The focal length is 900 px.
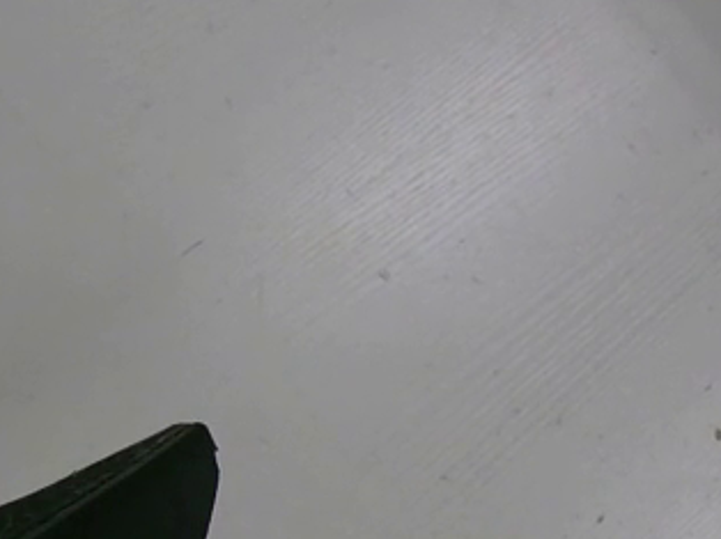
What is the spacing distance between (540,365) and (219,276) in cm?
14.5

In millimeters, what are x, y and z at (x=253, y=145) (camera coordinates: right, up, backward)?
(-45, 53, -408)

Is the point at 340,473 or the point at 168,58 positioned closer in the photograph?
the point at 340,473

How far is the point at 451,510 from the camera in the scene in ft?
1.26

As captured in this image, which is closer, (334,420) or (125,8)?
(334,420)

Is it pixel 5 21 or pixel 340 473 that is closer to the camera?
pixel 340 473

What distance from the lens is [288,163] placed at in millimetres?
408

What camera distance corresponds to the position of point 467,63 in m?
0.42

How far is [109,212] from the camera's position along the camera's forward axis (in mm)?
400

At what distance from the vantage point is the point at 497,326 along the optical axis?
39.9 centimetres

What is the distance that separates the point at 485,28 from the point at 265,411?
0.20 metres

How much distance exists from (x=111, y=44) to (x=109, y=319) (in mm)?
118

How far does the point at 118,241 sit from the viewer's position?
398 mm

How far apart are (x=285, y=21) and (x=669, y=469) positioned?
265 mm

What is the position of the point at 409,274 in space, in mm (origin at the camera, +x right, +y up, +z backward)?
(23, -2, -402)

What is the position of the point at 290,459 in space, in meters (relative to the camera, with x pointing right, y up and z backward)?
(-0.029, -0.081, -0.386)

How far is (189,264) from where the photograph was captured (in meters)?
0.40

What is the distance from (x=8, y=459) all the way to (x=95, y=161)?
0.13 metres

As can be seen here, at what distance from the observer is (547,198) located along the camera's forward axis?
1.349 feet

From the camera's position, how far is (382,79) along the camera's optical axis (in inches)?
16.41

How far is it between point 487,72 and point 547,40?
3.4cm
